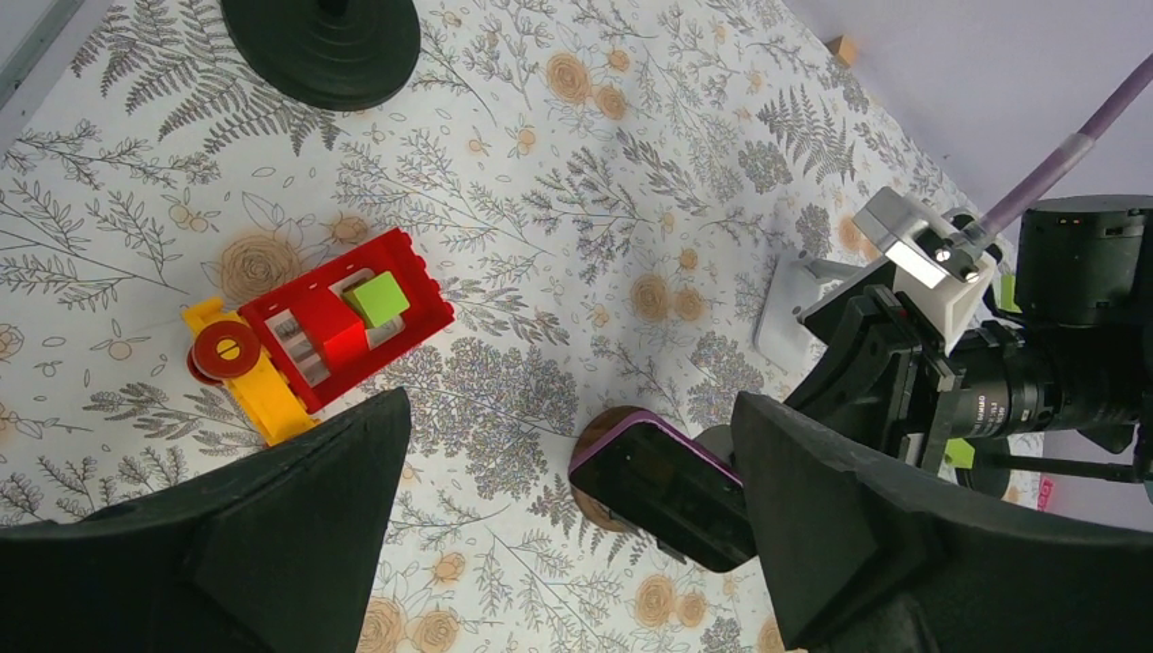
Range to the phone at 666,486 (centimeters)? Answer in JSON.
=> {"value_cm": 34.5}
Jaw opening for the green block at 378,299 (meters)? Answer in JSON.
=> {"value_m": 0.026}
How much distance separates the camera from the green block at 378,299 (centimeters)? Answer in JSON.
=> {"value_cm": 33.2}
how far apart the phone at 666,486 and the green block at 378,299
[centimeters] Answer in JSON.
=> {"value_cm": 19.9}
